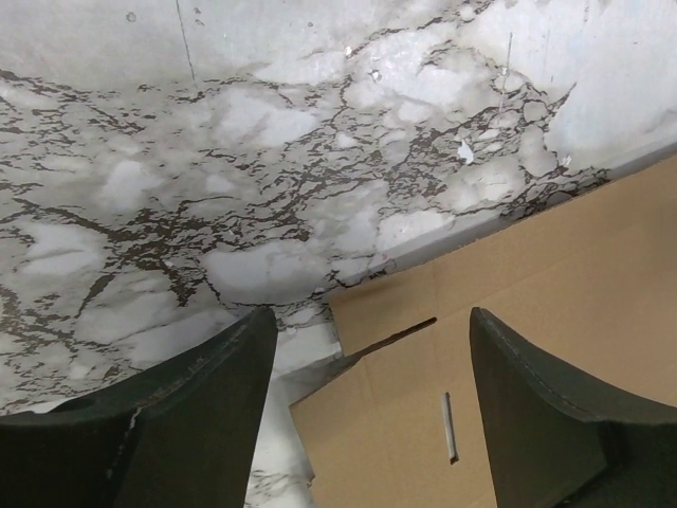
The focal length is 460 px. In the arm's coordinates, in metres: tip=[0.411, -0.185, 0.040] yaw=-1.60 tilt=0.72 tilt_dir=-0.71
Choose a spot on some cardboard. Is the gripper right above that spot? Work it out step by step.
Cardboard: at (618, 275)
Where the gripper would land: (346, 296)
Offset right in the image: about 0.153 m
Offset up in the image: about -0.020 m, ignoring height (the point only appears above the landing spot because of the viewpoint)
Image right, in the arm's axes = (cos(yaw), sin(yaw)) = (cos(-1.60), sin(-1.60)) = (-0.029, -1.000)
Image up, in the arm's axes = (-sin(yaw), cos(yaw)) = (1.000, -0.029)
Move = offset right * image right + offset up * image up = 0.153 * (-0.029, -1.000) + (-0.020) * (1.000, -0.029) = (-0.024, -0.152) m
Goal = tip + move = (0.411, -0.185) + (-0.024, -0.152) = (0.387, -0.337) m
Length of the move = sqrt((-0.024)^2 + (-0.152)^2) = 0.154 m
Lined up (within 0.02 m)? 0.154 >= 0.02, so no
